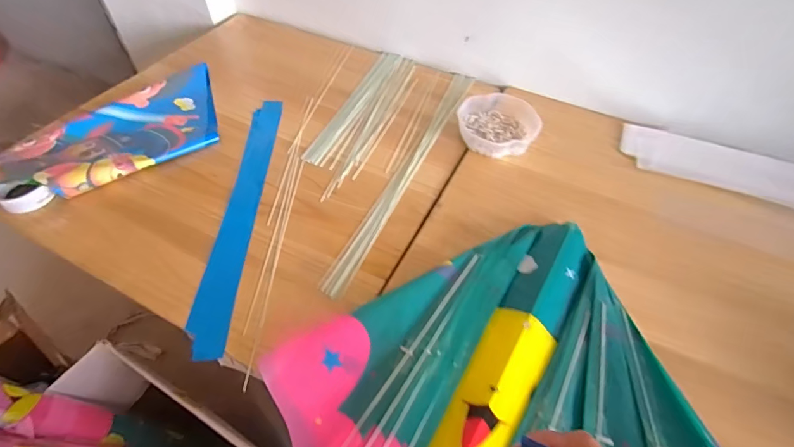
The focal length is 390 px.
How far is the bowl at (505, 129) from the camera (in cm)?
78.2
